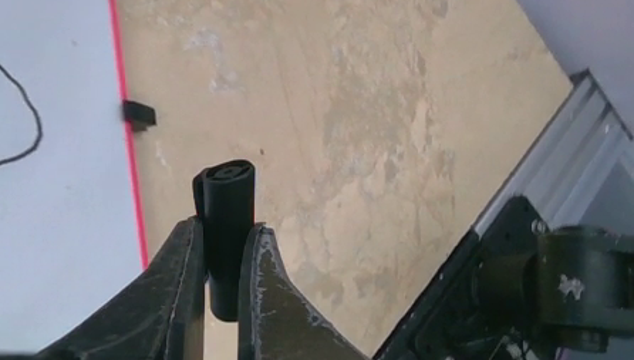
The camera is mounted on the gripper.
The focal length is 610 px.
In camera coordinates, the spot at (407, 86) has a depth of 57.9 centimetres.
In camera coordinates, the spot at (33, 305) has a depth of 30.9 centimetres.
Relative to the camera, the spot at (587, 255) sits at a depth of 45.5 centimetres.
From the look of it, the spot at (275, 335) is 8.3 centimetres from the camera.
